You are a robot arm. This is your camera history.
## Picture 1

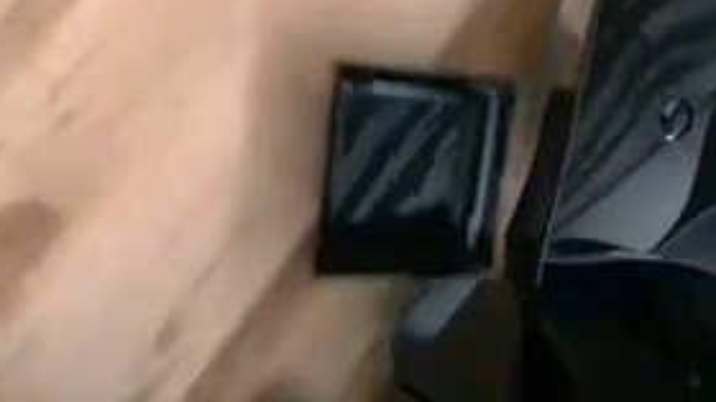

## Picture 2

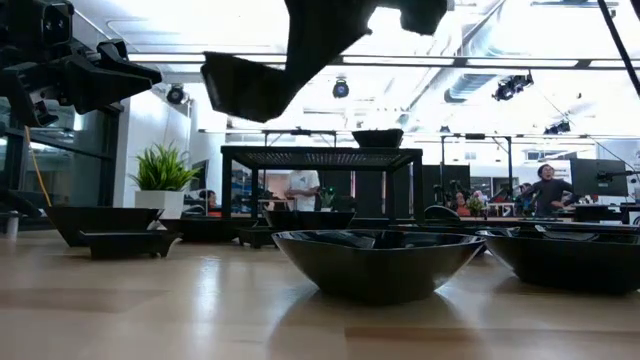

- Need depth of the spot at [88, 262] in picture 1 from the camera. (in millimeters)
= 226
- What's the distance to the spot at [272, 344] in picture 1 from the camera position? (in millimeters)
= 256
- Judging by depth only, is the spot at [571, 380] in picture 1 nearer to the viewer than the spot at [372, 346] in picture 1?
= Yes
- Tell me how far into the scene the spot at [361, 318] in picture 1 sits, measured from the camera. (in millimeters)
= 268
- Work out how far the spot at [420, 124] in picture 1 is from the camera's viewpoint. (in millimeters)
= 248
